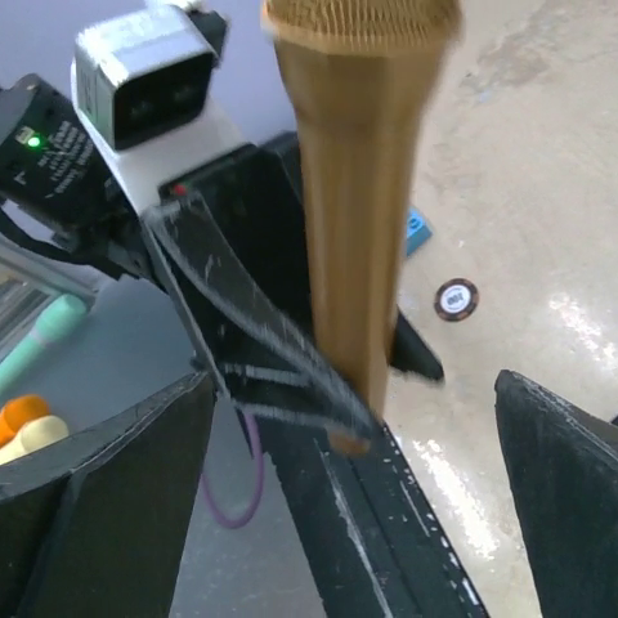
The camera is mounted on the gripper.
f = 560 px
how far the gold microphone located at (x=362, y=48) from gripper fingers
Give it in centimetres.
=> 8.9 centimetres
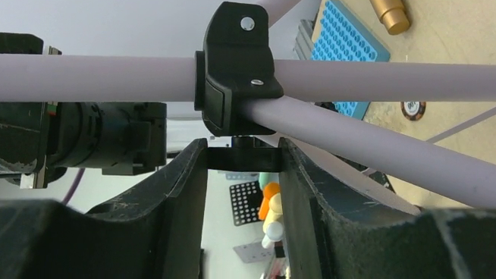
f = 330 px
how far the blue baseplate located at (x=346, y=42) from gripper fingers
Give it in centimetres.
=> 39.4 centimetres
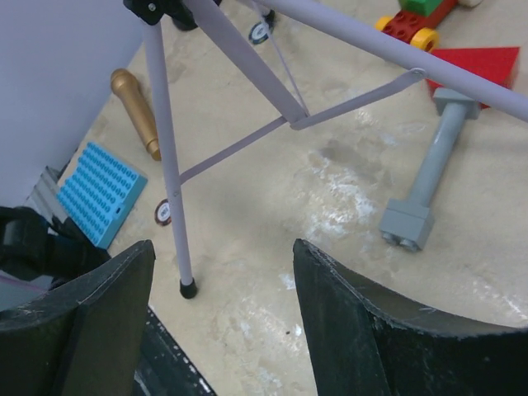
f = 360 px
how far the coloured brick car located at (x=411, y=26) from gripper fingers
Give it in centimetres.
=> 33.1 centimetres
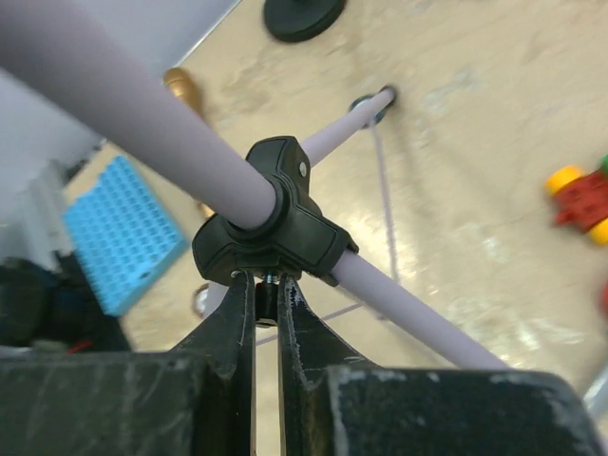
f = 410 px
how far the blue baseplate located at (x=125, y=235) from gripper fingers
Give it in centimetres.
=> 41.2 centimetres
